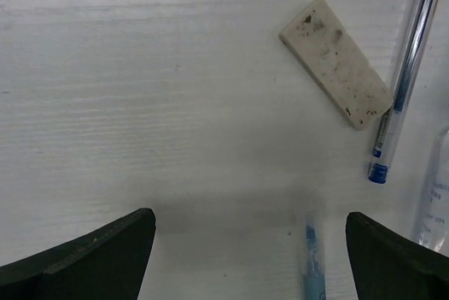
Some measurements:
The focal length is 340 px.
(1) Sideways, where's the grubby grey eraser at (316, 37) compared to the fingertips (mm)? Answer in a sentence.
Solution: The left-right offset of the grubby grey eraser at (316, 37) with respect to the end effector is 27 mm right.
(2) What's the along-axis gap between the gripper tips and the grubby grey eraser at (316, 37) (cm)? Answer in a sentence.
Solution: For the fingertips to be even with the grubby grey eraser at (316, 37), the arm must advance 4.4 cm.
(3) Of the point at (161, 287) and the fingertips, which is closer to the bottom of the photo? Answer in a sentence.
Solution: The point at (161, 287) is nearer the bottom of the photo than the fingertips.
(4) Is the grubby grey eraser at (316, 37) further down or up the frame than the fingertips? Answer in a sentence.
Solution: In the frame, the grubby grey eraser at (316, 37) appears further up.
